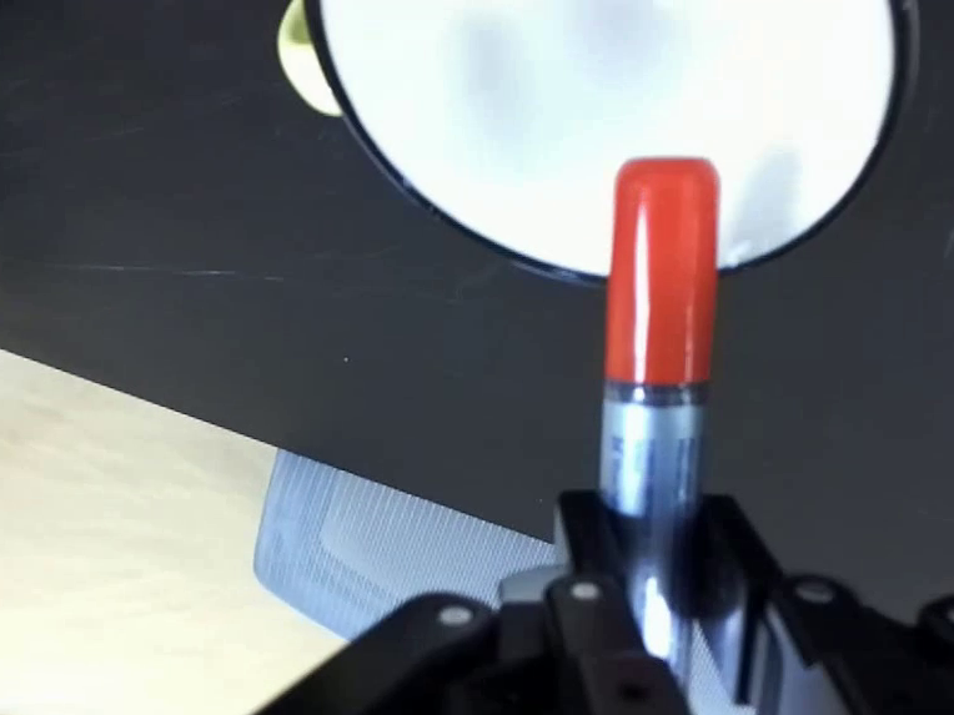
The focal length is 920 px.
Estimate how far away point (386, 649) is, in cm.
11.2
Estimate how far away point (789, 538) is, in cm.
45.4
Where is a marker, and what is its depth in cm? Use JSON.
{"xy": [663, 276], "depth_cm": 14.9}
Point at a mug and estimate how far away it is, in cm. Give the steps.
Location: (485, 99)
Endpoints: (367, 140), (882, 140)
Span in the image = 882 - 367 = 515 px
Actual span ≈ 9.3 cm
Distance from the camera = focal length × actual span / span in the image = 920 × 9.3 / 515 = 16.6 cm
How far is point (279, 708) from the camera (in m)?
0.102
